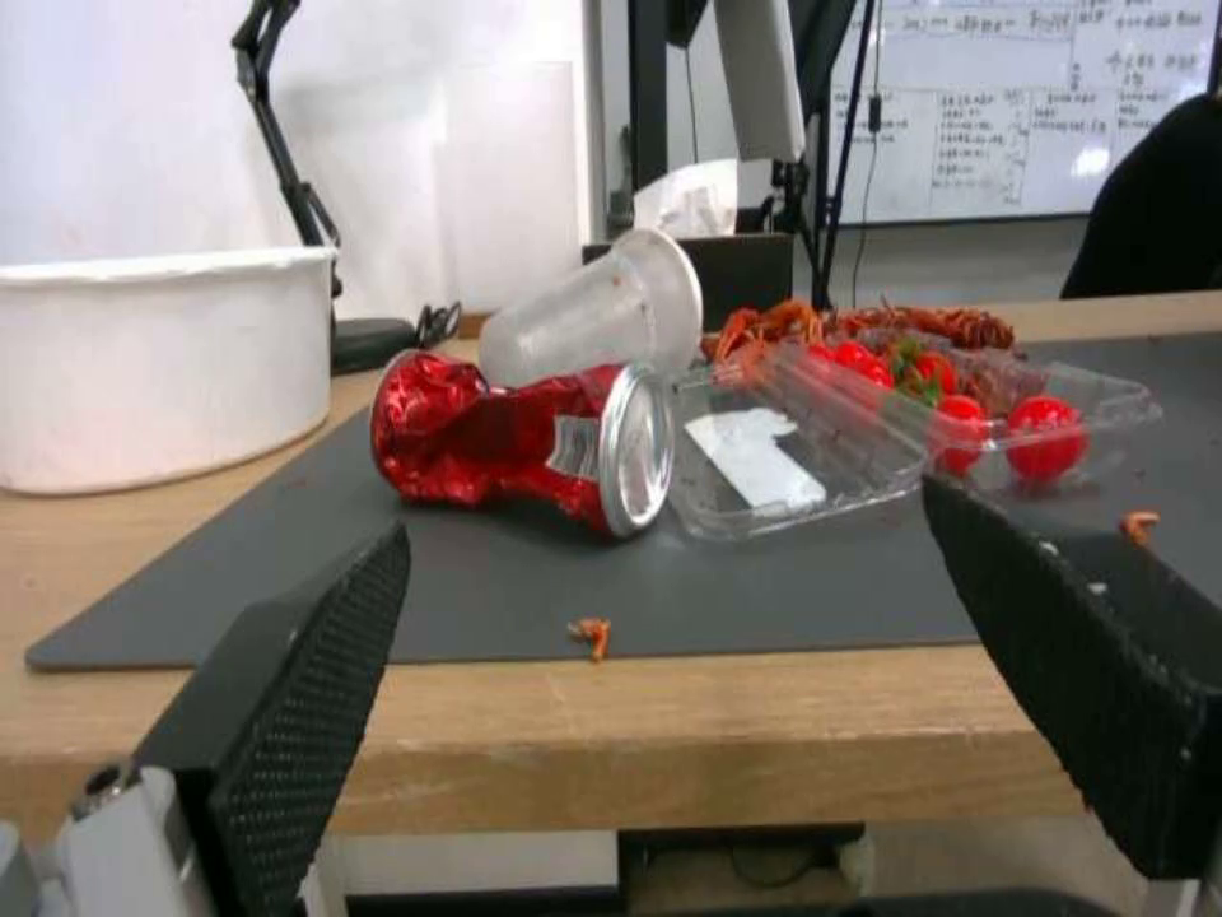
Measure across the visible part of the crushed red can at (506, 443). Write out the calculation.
Actual span ≈ 14.0 cm
Endpoints: (371, 435), (672, 453)
Span in pixels = √((672 − 371)² + (453 − 435)²) = 302 px
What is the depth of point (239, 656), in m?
0.082
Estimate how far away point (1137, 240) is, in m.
1.496
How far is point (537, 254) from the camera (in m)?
0.731
